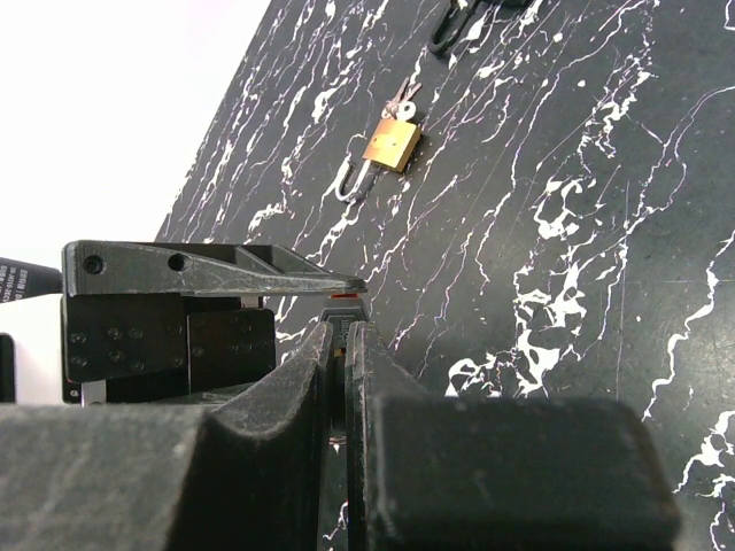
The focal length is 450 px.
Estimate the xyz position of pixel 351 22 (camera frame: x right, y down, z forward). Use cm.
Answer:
(-1.8, -29.0, 50.5)

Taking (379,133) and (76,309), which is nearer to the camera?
(76,309)

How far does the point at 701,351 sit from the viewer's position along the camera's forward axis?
0.22 m

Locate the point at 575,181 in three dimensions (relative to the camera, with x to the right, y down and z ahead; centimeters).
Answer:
(13.1, -6.2, 28.4)

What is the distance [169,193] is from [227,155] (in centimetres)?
15.9

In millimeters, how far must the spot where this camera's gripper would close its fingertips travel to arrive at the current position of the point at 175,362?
111

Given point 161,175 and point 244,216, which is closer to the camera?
point 244,216

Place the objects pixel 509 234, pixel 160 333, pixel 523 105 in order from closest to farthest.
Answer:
pixel 160 333 → pixel 509 234 → pixel 523 105

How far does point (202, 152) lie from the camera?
67.7 centimetres

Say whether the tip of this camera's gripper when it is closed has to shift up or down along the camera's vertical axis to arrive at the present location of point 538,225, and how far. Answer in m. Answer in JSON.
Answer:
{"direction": "up", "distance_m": 0.052}

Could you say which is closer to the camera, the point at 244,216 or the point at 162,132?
the point at 244,216

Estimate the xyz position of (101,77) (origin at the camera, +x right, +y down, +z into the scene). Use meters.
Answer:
(-0.359, -0.272, 0.601)

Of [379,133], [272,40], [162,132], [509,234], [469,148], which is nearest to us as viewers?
[509,234]

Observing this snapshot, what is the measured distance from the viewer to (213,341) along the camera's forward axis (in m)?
0.23

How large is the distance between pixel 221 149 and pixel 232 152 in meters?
0.04

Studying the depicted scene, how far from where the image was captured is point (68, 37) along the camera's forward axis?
564 mm

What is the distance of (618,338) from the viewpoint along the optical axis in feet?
0.80

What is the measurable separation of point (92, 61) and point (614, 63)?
2.033 feet

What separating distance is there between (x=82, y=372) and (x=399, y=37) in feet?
1.33

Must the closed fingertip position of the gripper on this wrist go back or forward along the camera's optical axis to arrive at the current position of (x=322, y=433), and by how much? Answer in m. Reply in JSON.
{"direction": "back", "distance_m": 0.049}

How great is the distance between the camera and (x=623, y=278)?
251 millimetres

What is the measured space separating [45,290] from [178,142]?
0.51 meters

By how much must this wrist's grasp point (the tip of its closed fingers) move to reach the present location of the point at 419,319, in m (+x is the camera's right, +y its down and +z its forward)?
(0.046, 0.013, 0.185)

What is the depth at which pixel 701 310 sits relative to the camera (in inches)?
8.80

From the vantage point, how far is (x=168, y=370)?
0.706 ft

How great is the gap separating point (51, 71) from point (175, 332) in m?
0.55

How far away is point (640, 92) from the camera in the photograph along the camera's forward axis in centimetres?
27.3
